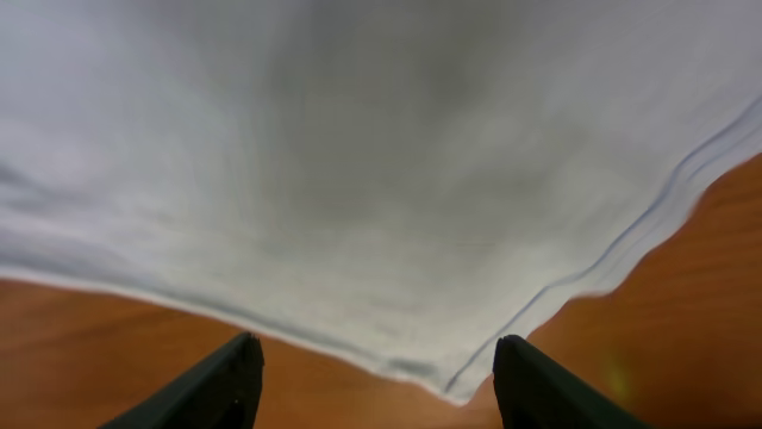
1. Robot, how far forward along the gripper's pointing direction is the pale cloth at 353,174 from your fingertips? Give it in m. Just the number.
0.066
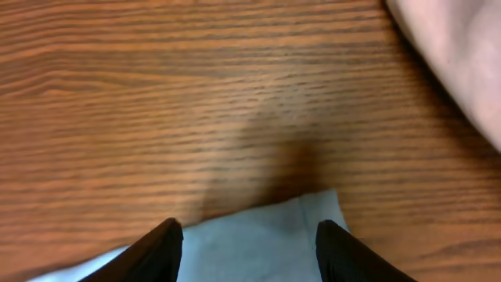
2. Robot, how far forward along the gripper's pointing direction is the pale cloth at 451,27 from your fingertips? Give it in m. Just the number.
0.027
